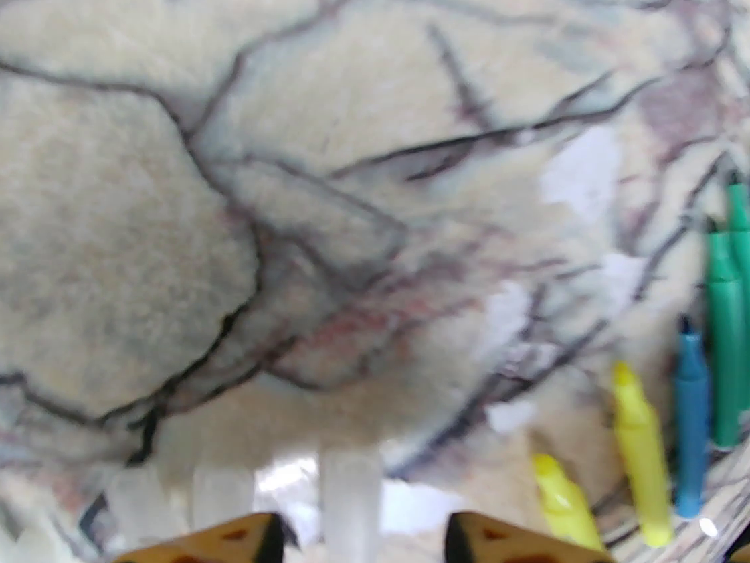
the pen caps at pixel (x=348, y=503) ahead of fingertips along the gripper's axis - 1.7 cm
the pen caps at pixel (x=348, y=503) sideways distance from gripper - 0.1 cm right
